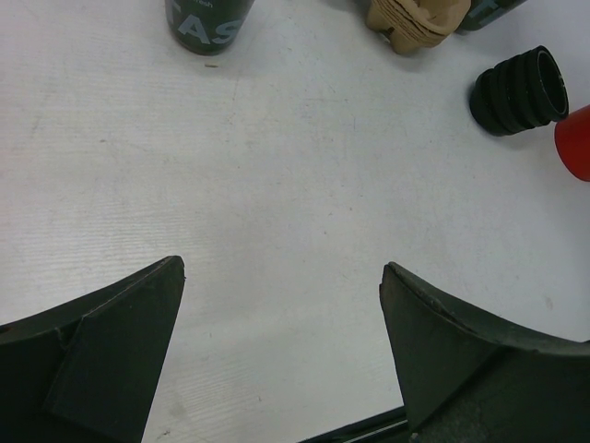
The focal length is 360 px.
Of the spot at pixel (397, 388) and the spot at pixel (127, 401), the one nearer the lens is the spot at pixel (127, 401).
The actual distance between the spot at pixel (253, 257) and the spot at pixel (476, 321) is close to 25 centimeters.
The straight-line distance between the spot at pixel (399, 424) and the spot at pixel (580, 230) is 38 centimeters.
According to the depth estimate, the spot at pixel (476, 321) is 8 centimeters from the camera.
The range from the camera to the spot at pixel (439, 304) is 10 centimeters.
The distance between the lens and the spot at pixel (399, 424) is 34 centimeters.
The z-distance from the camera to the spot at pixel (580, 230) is 50 centimeters.
